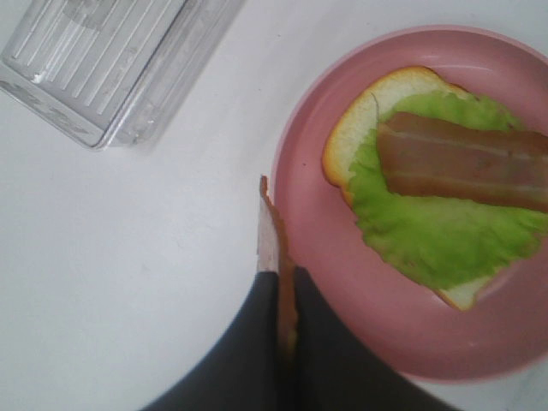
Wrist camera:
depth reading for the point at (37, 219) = 31.2 centimetres.
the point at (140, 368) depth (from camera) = 30.1 centimetres.
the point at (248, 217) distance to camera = 29.7 centimetres.
